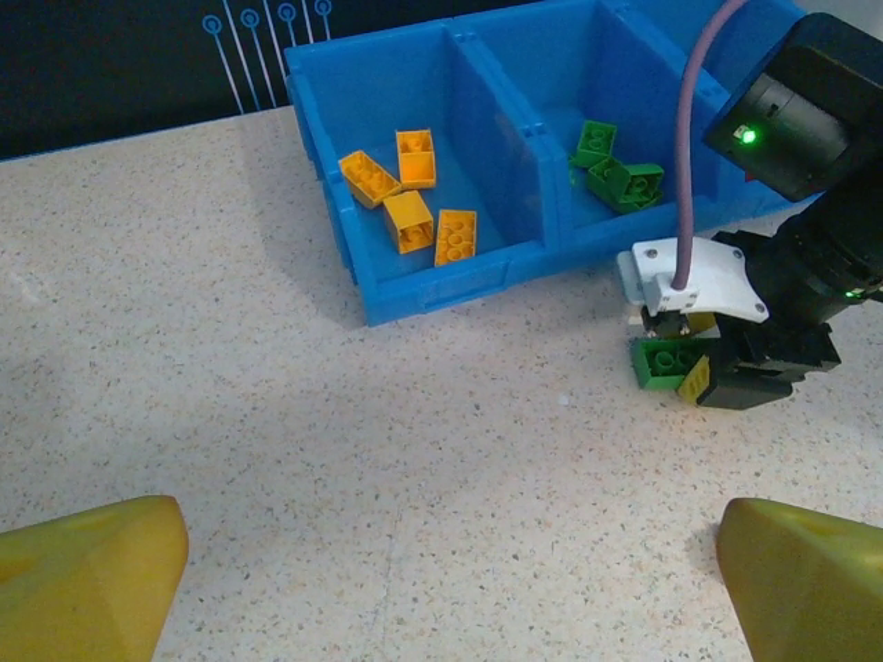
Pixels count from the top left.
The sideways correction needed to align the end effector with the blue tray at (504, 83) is 41 millimeters to the right.
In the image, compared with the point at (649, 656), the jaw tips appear higher.
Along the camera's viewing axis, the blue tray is 421 millimeters out.
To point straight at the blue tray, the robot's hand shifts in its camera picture up.
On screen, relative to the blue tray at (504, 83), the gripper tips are lower.
